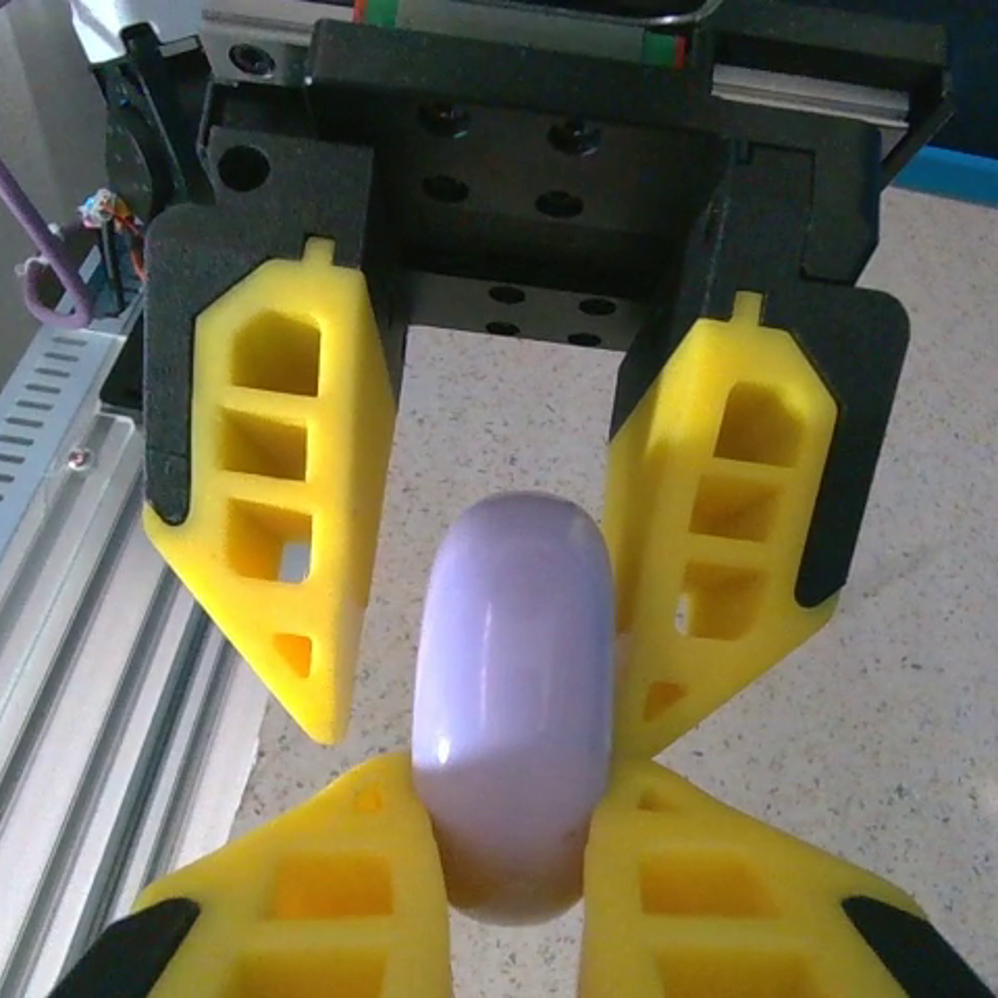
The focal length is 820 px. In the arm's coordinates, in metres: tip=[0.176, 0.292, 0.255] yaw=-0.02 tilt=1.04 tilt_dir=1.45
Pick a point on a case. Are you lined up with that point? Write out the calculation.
Case: at (512, 710)
Going straight down, the gripper lands at: (516, 809)
Gap right in the picture ≈ -0.004 m
Gap up in the picture ≈ 0.004 m
Picture right, in the arm's axes = (cos(yaw), sin(yaw)) = (cos(-0.02), sin(-0.02)) = (1.000, -0.020)
Picture up, in the arm's axes = (-sin(yaw), cos(yaw)) = (0.020, 1.000)
Move = gap right × picture right + gap up × picture up = -0.004 × (1.000, -0.020) + 0.004 × (0.020, 1.000) = (-0.004, 0.004) m
New position = tip + move = (0.176, 0.292) + (-0.004, 0.004) = (0.172, 0.296) m
Distance to move = √((-0.004)² + 0.004²) = 0.006 m
Lined up (within 0.02 m)? 0.006 < 0.02, so yes
